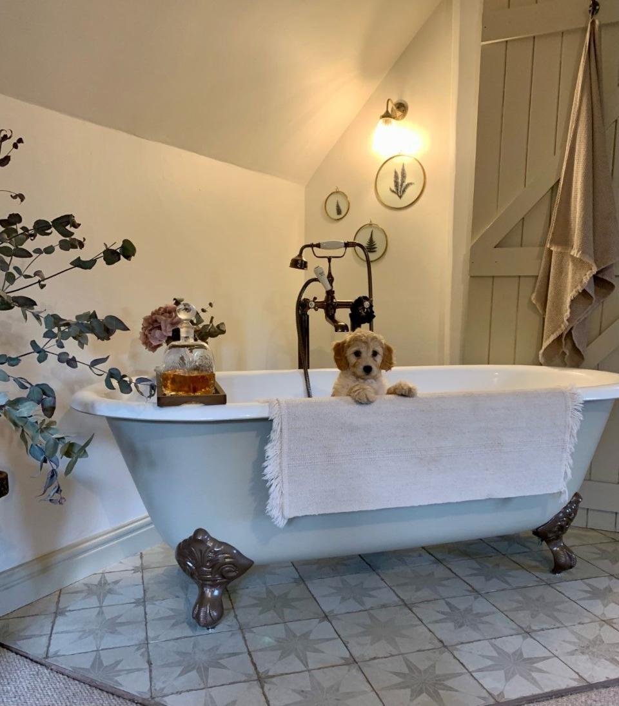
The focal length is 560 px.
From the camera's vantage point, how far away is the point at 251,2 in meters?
1.90

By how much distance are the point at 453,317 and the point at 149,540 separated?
1.62m

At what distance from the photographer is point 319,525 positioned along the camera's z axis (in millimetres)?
1585

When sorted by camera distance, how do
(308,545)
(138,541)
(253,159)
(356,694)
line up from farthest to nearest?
(253,159), (138,541), (308,545), (356,694)

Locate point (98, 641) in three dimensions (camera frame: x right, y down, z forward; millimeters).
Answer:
(-572, 783, 1507)

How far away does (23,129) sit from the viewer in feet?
5.33

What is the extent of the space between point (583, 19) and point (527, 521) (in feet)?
6.26

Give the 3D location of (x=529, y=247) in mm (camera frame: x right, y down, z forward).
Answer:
(922, -440, 2328)

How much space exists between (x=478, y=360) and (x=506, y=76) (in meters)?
1.19

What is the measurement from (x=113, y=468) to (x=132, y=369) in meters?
0.36

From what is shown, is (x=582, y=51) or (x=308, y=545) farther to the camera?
(x=582, y=51)

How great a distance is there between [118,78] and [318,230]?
4.53 feet

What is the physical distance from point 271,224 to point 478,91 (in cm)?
109

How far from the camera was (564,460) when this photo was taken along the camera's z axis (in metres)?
1.65

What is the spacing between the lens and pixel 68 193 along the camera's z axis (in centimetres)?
177

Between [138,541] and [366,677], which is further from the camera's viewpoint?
[138,541]

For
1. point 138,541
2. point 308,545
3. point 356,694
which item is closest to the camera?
point 356,694

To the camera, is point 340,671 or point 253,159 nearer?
point 340,671

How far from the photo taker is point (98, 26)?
1.59 metres

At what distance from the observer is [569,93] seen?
223 cm

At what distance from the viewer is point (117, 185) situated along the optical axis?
1.93 m

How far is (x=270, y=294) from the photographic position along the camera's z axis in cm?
269

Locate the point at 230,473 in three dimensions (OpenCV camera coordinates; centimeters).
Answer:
(-21, 32, 150)
